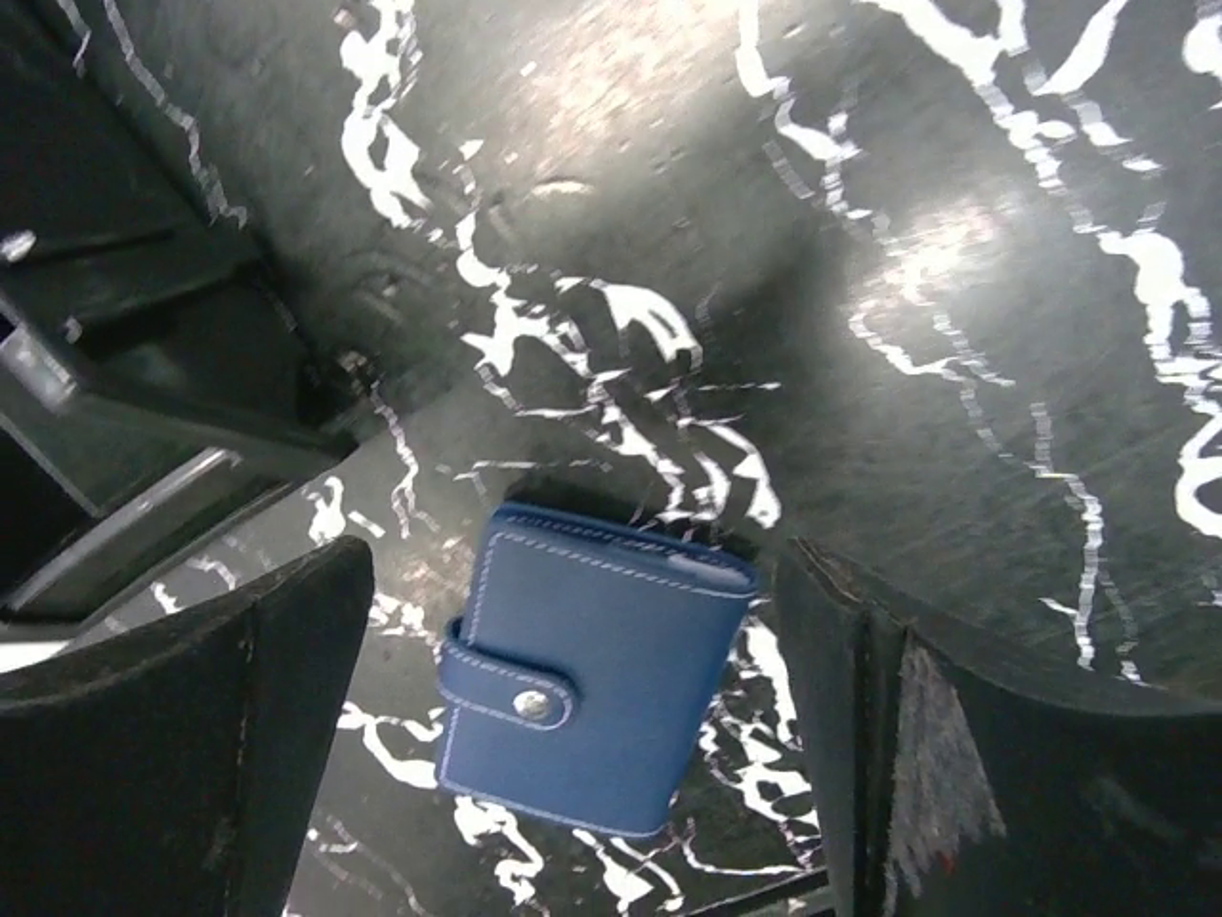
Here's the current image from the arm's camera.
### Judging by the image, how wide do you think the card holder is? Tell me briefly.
Just about 78 millimetres.

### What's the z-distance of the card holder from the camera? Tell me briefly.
Somewhere near 206 millimetres.

